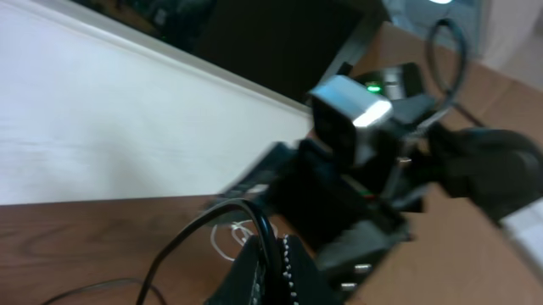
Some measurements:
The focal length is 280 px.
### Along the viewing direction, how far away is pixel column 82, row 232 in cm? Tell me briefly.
Somewhere near 53.8 cm.

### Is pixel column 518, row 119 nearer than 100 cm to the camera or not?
yes

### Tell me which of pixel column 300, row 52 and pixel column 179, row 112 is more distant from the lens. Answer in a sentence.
The farther one is pixel column 300, row 52.

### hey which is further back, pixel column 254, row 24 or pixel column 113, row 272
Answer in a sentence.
Pixel column 254, row 24 is further away.

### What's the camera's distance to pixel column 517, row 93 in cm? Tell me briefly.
70.5 cm, roughly.

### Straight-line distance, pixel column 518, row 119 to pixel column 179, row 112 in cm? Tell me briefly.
Estimated: 84.5 cm.

